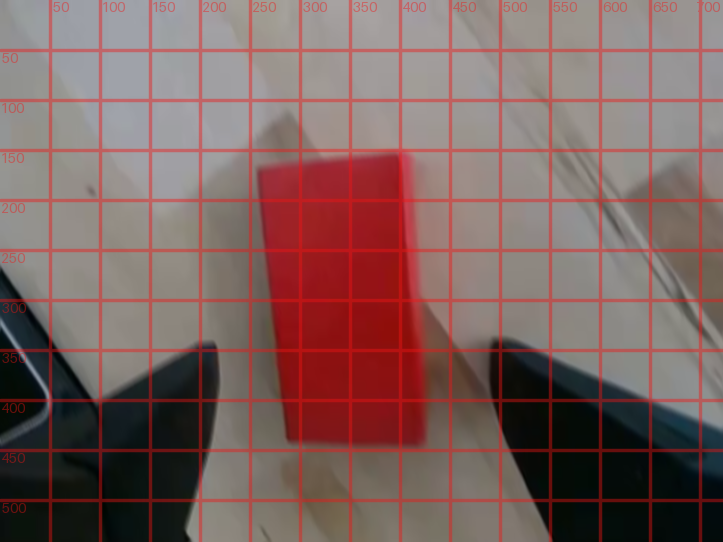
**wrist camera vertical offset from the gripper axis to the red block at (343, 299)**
1.6 centimeters up

